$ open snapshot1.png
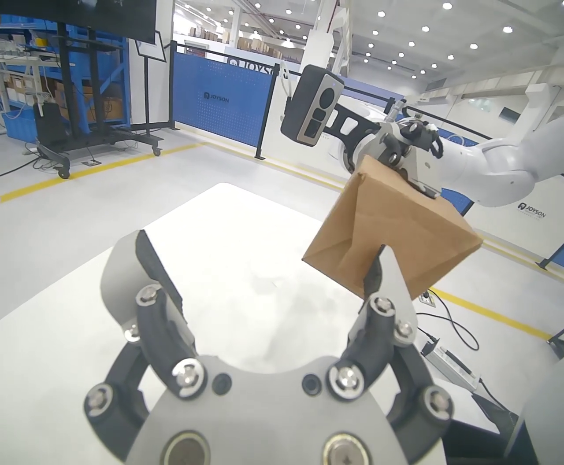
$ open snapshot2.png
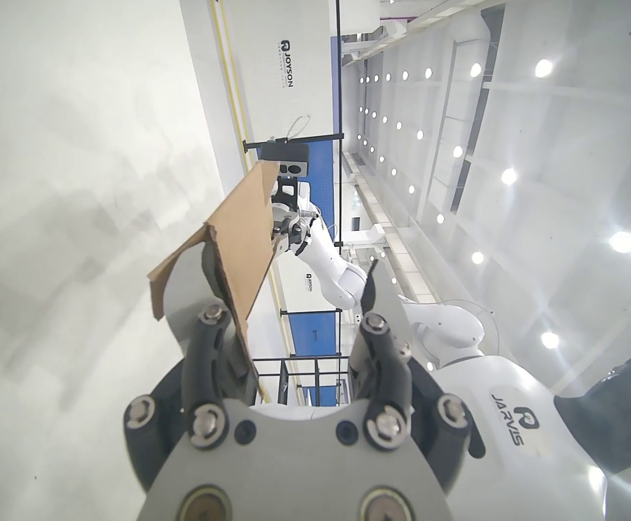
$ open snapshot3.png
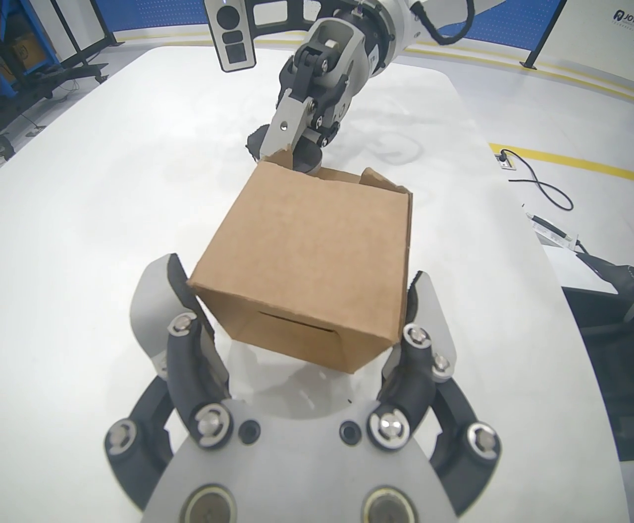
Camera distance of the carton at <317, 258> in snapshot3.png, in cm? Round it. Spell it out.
Nine centimetres
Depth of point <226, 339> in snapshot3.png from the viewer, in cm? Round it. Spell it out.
Sixteen centimetres
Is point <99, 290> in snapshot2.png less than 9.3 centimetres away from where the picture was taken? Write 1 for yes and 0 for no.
0
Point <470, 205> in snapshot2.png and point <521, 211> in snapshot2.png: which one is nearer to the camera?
Point <521, 211> in snapshot2.png
